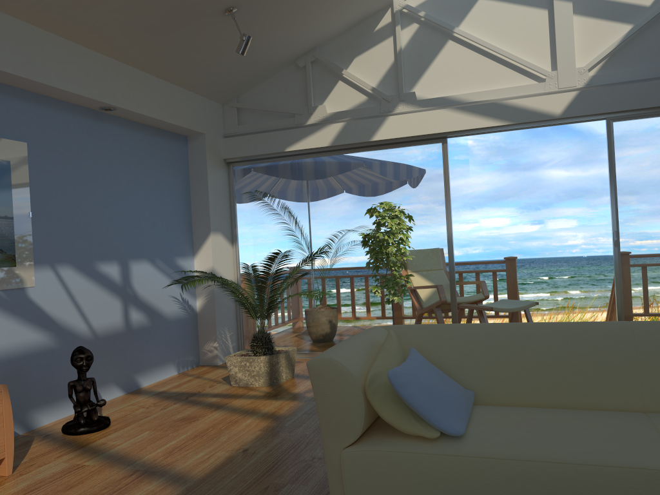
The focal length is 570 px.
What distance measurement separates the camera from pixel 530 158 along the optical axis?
434 inches

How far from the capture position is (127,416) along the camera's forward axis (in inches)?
152

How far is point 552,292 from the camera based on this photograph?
1092cm

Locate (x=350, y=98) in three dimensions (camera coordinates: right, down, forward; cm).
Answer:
(20, -139, 534)

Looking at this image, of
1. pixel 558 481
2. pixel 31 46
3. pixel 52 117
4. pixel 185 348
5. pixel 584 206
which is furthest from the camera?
pixel 584 206

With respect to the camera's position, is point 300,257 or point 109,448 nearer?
point 109,448

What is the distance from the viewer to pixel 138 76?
14.9 ft

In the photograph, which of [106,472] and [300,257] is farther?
[300,257]

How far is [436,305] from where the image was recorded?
16.8 feet

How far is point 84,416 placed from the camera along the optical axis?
154 inches

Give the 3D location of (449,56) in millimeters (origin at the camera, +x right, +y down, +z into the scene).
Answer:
(1052, -1681, 5029)

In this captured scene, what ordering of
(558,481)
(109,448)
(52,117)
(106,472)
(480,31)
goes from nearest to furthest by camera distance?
(558,481)
(106,472)
(109,448)
(52,117)
(480,31)

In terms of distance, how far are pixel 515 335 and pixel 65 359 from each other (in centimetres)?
301

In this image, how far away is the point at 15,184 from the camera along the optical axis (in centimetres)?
362

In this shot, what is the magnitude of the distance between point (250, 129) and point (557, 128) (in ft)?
24.1

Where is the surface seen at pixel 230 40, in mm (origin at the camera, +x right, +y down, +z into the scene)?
(-814, -1695, 4675)

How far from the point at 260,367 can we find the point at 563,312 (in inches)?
320

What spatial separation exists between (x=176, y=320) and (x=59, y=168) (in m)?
1.77

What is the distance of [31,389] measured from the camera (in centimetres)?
367

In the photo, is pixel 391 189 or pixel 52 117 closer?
pixel 52 117

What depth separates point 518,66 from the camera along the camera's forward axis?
484 centimetres

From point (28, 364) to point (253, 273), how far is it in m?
1.93

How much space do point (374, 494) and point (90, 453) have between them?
6.12 feet
